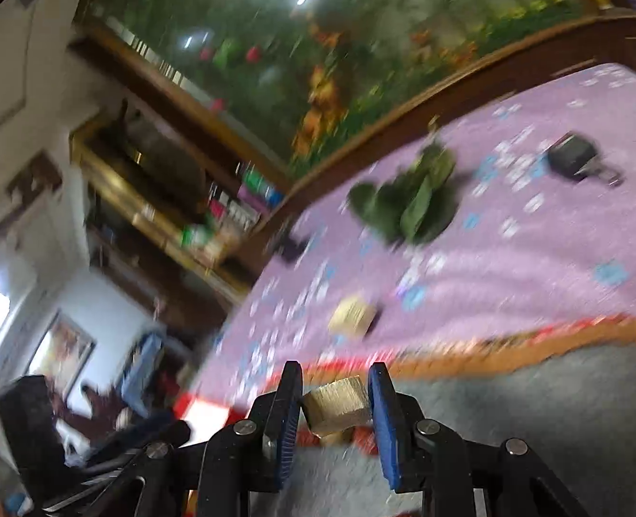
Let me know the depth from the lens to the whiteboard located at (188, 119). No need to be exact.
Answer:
Not in this picture.
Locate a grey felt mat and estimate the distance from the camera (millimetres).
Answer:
(542, 436), 98mm
